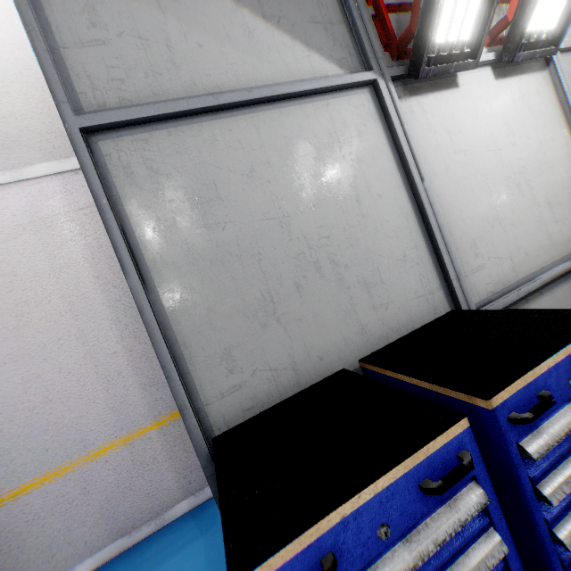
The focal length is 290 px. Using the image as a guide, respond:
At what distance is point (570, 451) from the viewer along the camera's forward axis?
1042mm

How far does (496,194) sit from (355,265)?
146 centimetres

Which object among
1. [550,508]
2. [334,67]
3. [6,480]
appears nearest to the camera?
[550,508]

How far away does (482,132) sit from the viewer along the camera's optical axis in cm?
233

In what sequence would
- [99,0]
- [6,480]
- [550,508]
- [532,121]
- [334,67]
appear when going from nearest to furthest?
[550,508], [99,0], [334,67], [532,121], [6,480]

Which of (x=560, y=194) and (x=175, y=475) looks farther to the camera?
(x=175, y=475)

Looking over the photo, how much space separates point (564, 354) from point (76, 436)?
12.9 ft

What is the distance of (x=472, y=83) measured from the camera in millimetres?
2346

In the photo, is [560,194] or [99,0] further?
[560,194]

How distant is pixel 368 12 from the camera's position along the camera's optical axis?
2.09 m

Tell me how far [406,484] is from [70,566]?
390 centimetres

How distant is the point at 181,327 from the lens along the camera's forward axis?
1.52 meters

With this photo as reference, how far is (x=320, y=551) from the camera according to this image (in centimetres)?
73

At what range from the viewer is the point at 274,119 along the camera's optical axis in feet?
5.88

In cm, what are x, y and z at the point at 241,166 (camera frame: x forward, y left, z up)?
(170, 26, 71)

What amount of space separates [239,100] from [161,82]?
43 cm

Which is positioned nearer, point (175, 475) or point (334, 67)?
point (334, 67)

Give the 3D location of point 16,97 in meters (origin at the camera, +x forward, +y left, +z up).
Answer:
(3.05, 2.88, 2.01)

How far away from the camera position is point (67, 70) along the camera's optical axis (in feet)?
4.83

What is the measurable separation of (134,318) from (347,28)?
3273 mm

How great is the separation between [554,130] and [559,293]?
1494mm

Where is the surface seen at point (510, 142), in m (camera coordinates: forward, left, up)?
(2.42, -1.91, 1.21)

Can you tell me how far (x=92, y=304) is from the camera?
3.09 meters
